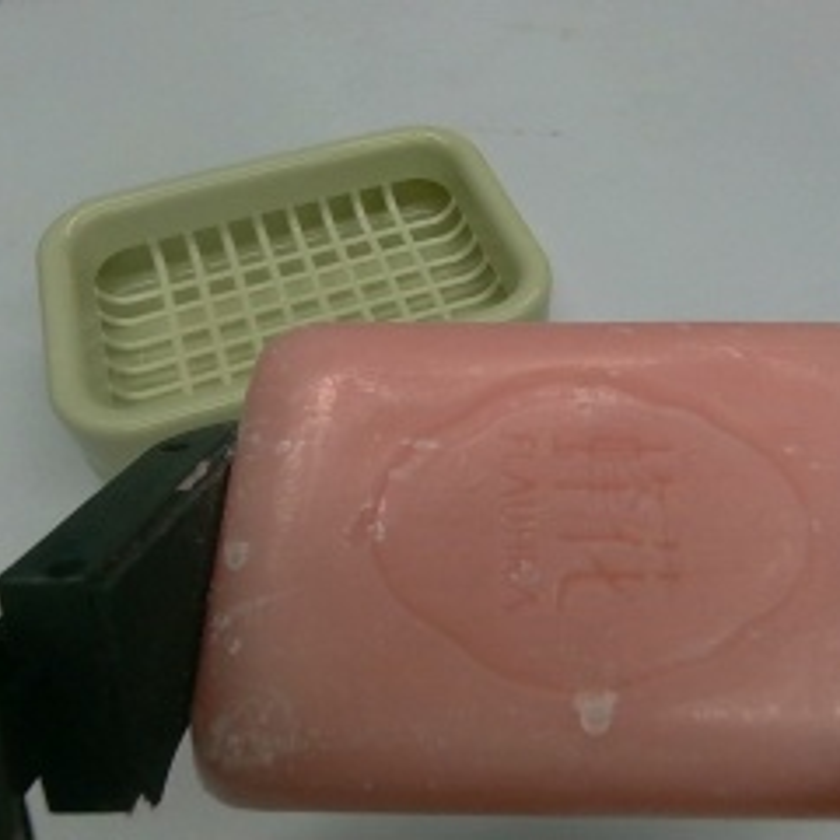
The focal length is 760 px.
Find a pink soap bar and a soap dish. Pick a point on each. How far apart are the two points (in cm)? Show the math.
Pink soap bar: at (586, 596), depth: about 7.2 cm
Soap dish: at (365, 229), depth: about 22.3 cm
Difference across the image: about 8.5 cm
Depth difference = 22.3 - 7.2 = 15.1 cm
Straight-line distance = sqrt(difference across the image^2 + depth difference^2) = sqrt(8.5^2 + 15.1^2) = 17.3 cm
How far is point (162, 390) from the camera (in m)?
0.19
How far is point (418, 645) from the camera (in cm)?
7.1
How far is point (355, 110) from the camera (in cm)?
28.3
